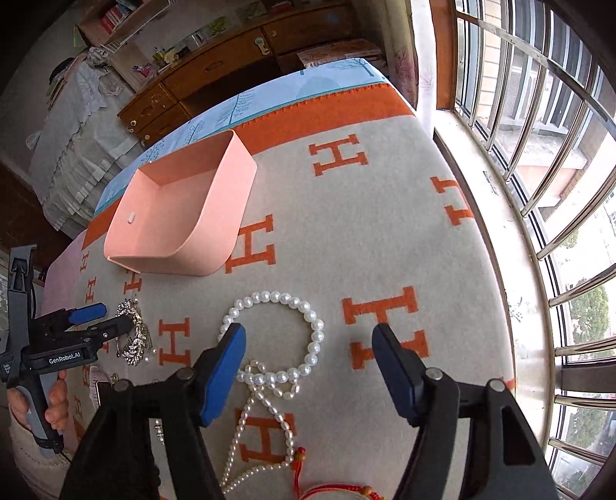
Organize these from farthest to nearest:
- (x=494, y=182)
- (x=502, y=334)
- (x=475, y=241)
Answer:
(x=494, y=182) > (x=475, y=241) > (x=502, y=334)

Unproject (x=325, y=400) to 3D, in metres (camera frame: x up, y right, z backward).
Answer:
(-0.083, 0.010, -0.126)

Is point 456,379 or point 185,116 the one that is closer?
point 456,379

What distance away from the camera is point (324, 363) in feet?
0.444

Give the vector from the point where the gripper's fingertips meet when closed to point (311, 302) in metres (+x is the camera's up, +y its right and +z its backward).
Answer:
(0.012, 0.001, -0.022)

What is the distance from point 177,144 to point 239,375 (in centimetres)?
37.3

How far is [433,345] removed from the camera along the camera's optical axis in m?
0.118

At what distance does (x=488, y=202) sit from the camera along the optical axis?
1.520 feet

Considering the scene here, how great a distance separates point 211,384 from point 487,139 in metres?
0.828

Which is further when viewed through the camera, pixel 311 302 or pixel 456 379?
pixel 311 302

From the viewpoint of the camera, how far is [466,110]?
527 mm

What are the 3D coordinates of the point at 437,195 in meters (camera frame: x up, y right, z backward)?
(0.050, 0.094, -0.148)

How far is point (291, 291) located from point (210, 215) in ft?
0.260

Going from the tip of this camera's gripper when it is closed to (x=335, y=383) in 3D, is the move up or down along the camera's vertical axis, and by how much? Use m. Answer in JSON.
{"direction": "down", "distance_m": 0.035}

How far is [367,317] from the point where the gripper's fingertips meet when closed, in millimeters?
35

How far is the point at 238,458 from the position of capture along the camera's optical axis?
0.124 meters

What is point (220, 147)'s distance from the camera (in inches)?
7.96

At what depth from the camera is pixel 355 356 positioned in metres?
0.131

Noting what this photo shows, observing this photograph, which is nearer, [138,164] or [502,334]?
[502,334]

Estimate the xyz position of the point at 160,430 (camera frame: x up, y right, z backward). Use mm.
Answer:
(-159, -141, -148)

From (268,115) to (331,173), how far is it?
14.4 cm

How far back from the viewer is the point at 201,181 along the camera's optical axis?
236 mm

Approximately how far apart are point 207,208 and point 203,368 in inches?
4.49

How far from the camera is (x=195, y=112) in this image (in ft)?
2.904

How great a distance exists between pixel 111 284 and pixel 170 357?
0.181 m

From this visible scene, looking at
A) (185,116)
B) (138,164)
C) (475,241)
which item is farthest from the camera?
(185,116)

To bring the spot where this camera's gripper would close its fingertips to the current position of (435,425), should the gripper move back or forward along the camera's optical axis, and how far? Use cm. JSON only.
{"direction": "back", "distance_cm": 8.2}
